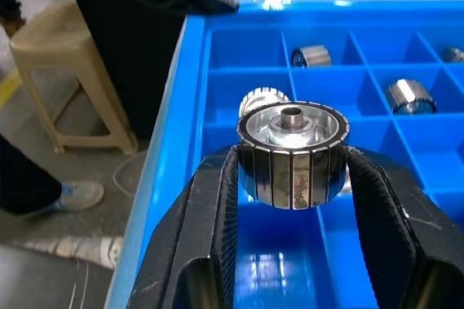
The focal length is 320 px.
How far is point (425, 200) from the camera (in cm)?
6.8
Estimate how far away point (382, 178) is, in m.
0.075
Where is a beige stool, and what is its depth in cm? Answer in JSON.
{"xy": [55, 39], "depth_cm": 93.3}
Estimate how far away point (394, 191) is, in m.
0.070
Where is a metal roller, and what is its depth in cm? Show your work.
Location: (408, 98)
Endpoints: (386, 97), (431, 97)
Span in pixels = 431 - 386 = 45 px
Physical span ≈ 2.8 cm
Depth = focal length * physical span / span in pixels = 320 * 2.8 / 45 = 19.9 cm
